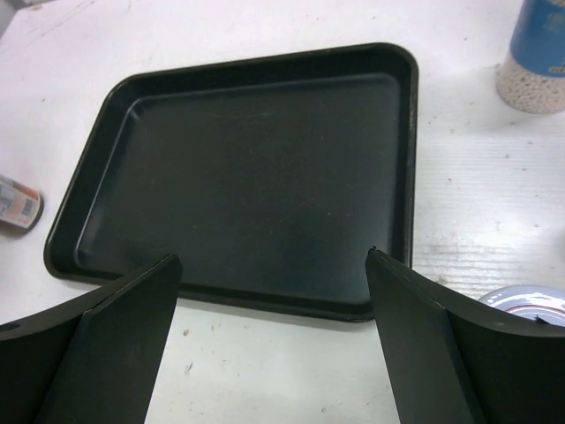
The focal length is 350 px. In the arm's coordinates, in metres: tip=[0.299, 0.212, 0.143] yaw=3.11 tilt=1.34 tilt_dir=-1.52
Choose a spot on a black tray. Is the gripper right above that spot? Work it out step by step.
Black tray: pixel (261, 170)
Going straight down, the gripper lands at: (330, 308)
Gap right in the image ≈ -0.056 m
Gap up in the image ≈ 0.129 m
Image right, in the arm's axes = (cos(yaw), sin(yaw)) = (cos(3.11), sin(3.11)) = (-1.000, 0.032)
Image up, in the arm's axes = (-sin(yaw), cos(yaw)) = (-0.032, -1.000)
Move = gap right × image right + gap up × image up = -0.056 × (-1.000, 0.032) + 0.129 × (-0.032, -1.000) = (0.052, -0.131) m
Target = tip + move = (0.299, 0.212) + (0.052, -0.131) = (0.351, 0.081) m
Distance to move = √(0.052² + (-0.131)²) = 0.141 m
Lined up (within 0.02 m)? 0.141 ≥ 0.02, so no
